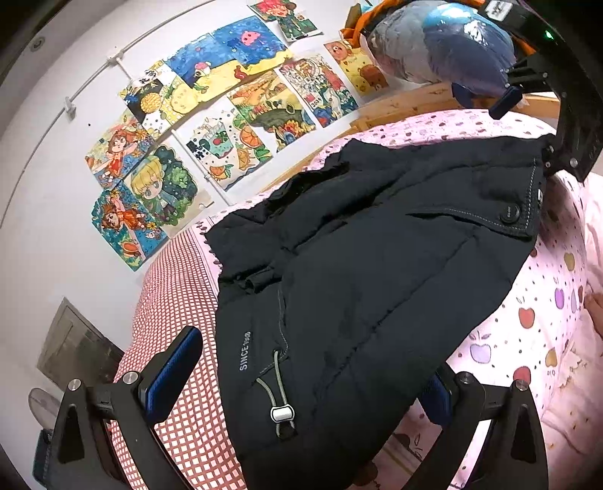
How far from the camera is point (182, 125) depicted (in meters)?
0.754

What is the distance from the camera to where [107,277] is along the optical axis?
2.756ft

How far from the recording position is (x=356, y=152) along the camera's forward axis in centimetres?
53.9

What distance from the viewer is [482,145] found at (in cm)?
24.6

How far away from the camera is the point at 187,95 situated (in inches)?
27.63

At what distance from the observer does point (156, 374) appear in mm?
70

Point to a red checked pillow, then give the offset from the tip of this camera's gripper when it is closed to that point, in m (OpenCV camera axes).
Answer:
(177, 300), offset (-0.211, 0.033, 0.236)

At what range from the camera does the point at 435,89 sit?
1.684ft

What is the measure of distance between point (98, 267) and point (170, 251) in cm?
67.1

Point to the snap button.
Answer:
[509,216]

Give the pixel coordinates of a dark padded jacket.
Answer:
(377, 286)

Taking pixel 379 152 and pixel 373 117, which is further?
pixel 373 117

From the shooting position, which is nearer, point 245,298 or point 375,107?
point 245,298

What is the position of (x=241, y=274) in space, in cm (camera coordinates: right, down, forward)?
(-9.1, 2.0, 37.1)

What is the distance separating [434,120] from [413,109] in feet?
1.010

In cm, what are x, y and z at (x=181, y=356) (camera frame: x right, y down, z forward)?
(-5.1, 4.2, 8.8)

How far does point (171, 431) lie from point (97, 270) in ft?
3.471

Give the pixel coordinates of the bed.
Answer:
[535,308]

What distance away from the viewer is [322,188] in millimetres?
394

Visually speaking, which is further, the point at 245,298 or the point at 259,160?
the point at 259,160

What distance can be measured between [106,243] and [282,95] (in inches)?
40.75
